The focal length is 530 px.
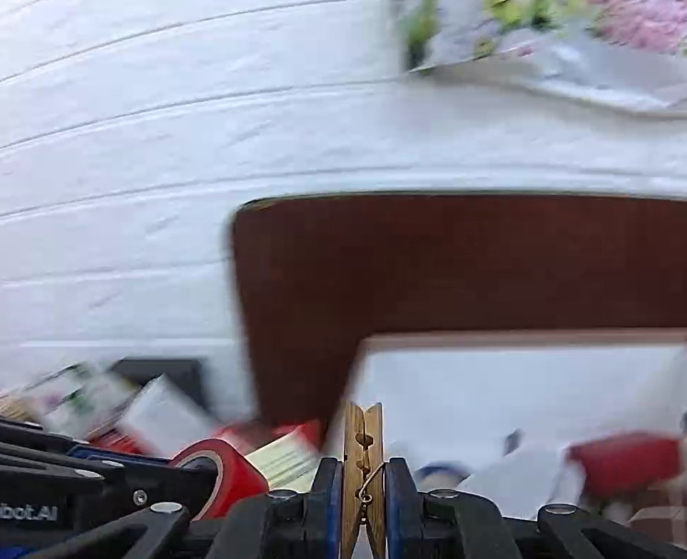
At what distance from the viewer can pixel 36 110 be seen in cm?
48.0

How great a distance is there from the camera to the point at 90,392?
1.493ft

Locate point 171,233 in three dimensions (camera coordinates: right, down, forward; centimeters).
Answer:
(-16.6, -4.7, 49.9)

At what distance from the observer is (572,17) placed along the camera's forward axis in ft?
1.19

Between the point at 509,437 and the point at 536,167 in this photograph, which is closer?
the point at 536,167

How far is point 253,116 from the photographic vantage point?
17.89 inches

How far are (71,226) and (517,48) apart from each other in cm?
45.6

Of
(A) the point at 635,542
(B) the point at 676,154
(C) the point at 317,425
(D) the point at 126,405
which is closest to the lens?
(A) the point at 635,542

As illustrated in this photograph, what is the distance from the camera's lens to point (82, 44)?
0.45m

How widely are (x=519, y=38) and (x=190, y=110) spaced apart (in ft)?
0.95

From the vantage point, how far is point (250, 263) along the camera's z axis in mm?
478

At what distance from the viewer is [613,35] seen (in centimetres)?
35.7

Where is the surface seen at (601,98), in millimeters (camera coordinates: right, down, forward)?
(210, -156, 389)

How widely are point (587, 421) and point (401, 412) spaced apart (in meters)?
0.18

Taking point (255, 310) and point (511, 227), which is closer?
point (511, 227)

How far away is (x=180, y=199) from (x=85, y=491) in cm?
41.2

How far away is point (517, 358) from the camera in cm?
44.6

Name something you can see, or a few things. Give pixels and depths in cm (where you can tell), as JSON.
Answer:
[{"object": "wooden clothespin", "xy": [362, 443], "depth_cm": 13.2}, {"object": "tape roll", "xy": [237, 476]}]
